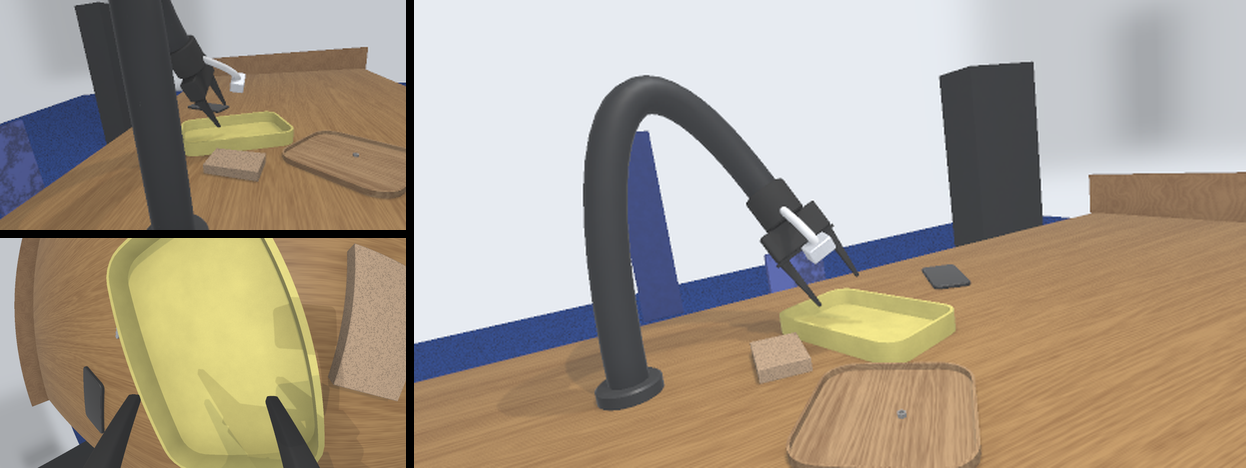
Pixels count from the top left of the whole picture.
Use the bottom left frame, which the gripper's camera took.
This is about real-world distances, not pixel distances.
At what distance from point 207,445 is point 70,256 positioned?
0.479 meters

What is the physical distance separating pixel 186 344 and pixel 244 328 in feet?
0.199

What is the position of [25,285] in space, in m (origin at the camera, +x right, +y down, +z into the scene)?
(-0.935, -0.355, 0.495)

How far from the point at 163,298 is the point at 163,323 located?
2.7 centimetres

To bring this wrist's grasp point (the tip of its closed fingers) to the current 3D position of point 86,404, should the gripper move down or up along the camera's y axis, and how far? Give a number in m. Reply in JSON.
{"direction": "down", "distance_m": 0.090}

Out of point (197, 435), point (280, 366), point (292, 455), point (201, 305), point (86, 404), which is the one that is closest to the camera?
point (292, 455)

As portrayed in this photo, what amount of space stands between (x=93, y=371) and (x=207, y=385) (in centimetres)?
24.1

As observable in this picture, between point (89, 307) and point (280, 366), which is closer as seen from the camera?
point (280, 366)

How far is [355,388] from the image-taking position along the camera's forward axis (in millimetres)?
91

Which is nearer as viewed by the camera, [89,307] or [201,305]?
[201,305]

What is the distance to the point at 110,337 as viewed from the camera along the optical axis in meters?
0.231

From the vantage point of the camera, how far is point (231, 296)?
5.54 inches

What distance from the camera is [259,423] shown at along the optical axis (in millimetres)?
152

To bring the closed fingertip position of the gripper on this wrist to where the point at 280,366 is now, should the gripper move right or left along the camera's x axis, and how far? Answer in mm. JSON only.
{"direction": "right", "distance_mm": 65}

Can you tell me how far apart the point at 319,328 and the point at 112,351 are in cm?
26.1

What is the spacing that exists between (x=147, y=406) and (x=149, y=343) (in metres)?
0.072

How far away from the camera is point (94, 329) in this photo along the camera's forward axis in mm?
251

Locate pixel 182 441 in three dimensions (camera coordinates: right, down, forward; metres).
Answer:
(-0.027, 0.116, 0.201)

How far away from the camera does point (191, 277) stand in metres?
0.153

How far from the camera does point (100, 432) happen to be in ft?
1.043

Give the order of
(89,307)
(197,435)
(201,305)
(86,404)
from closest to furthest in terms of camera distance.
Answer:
(201,305) < (197,435) < (89,307) < (86,404)

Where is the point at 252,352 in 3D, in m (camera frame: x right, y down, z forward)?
(0.043, -0.001, 0.142)

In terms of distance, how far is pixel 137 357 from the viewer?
0.594 ft

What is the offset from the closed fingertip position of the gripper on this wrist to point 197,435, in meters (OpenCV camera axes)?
(-0.007, 0.072, 0.096)

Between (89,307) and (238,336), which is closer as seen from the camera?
(238,336)

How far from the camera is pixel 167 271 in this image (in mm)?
164

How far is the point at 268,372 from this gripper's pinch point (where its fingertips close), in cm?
7.3
